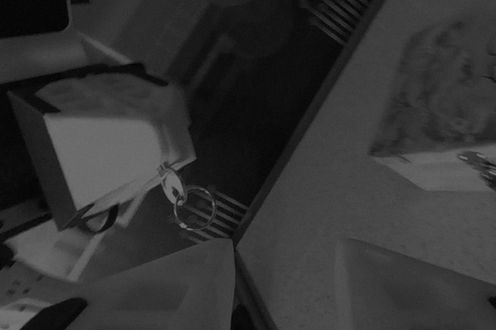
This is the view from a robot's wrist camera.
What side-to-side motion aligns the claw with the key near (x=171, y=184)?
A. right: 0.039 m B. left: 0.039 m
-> B
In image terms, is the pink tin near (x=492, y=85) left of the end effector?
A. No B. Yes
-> A
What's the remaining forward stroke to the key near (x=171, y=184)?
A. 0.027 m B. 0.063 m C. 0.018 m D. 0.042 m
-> D
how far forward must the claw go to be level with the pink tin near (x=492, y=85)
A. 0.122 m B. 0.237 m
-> B
